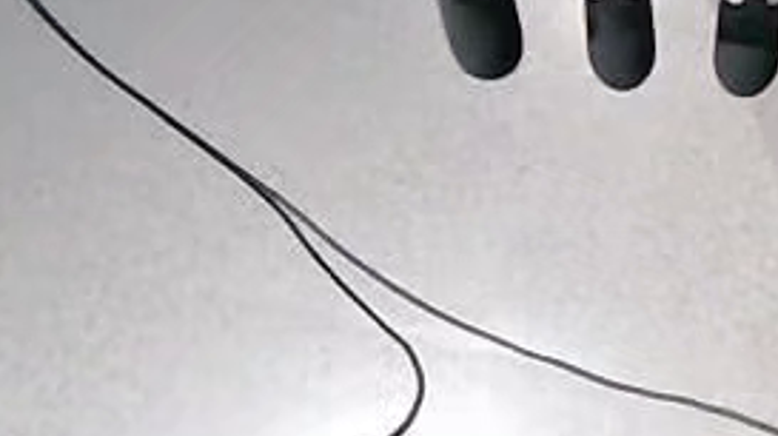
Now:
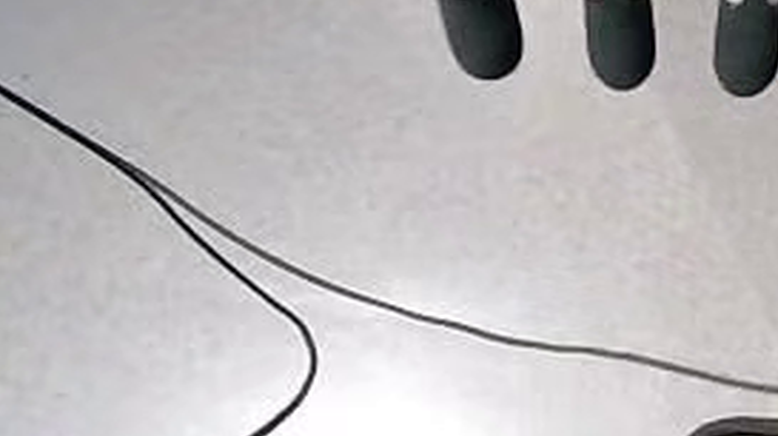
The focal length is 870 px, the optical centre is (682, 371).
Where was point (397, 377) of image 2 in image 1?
[496, 413]
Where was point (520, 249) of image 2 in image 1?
[625, 298]
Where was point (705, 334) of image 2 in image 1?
out of view
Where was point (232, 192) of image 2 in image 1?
[360, 224]
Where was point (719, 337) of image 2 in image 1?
out of view
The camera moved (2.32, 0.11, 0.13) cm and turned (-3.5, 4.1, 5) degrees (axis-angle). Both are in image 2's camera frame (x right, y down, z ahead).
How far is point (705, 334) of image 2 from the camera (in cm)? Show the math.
Match in image 1: out of view, so can't triangulate
Estimated depth: about 62.2 cm
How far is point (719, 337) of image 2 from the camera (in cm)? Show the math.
Match in image 1: out of view, so can't triangulate
Estimated depth: about 62.1 cm
